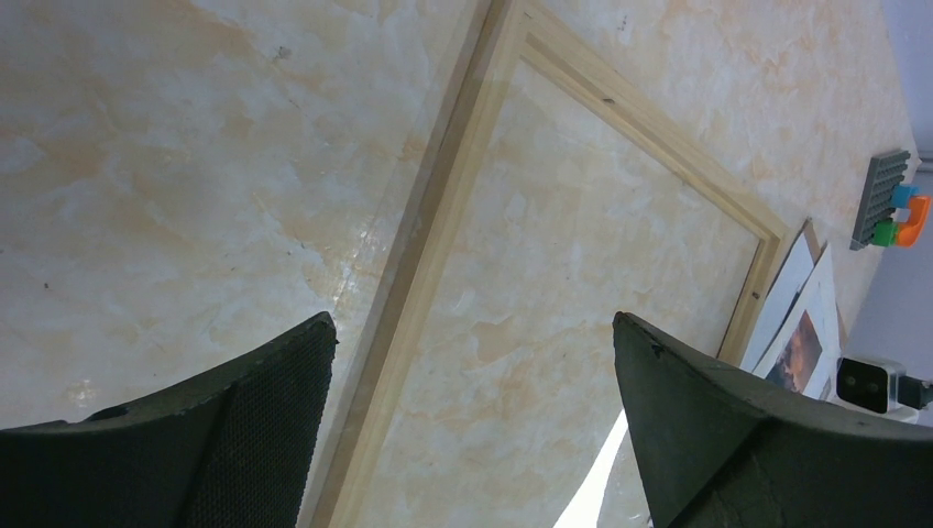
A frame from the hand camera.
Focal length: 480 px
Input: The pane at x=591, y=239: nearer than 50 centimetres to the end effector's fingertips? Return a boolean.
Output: true
